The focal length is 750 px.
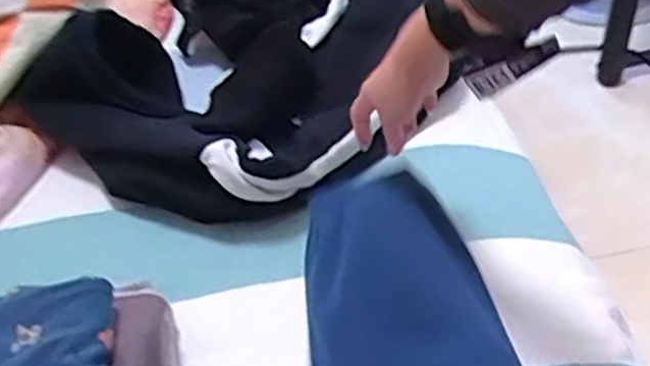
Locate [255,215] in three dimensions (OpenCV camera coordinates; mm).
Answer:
(-76, 35, 831)

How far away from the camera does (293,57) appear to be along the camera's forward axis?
0.91m

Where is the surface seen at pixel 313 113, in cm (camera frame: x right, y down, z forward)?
(-1.4, -8.4, 90.2)

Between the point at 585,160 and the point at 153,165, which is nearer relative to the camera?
the point at 153,165

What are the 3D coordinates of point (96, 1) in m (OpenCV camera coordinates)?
(-0.304, -0.241, 0.997)

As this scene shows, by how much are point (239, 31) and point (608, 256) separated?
872 mm

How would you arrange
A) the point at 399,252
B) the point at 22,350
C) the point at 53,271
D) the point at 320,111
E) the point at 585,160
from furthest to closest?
1. the point at 585,160
2. the point at 320,111
3. the point at 53,271
4. the point at 399,252
5. the point at 22,350

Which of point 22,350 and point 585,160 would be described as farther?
point 585,160

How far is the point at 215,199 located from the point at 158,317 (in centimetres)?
18.7

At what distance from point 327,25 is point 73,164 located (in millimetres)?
369

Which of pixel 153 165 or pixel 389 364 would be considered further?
pixel 153 165

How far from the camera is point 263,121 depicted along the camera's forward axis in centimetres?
88.9

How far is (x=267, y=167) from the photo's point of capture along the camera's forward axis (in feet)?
2.53

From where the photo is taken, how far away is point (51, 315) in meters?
0.60

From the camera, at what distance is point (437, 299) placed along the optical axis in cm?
64.3

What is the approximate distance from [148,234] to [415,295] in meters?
0.32

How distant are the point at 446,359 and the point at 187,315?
0.26 m

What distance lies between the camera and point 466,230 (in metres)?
0.75

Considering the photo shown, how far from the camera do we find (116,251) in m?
0.80

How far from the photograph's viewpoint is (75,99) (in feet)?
2.92

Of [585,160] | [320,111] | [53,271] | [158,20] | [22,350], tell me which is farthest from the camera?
[585,160]

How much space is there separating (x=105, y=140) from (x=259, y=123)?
6.96 inches

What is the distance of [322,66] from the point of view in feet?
3.02
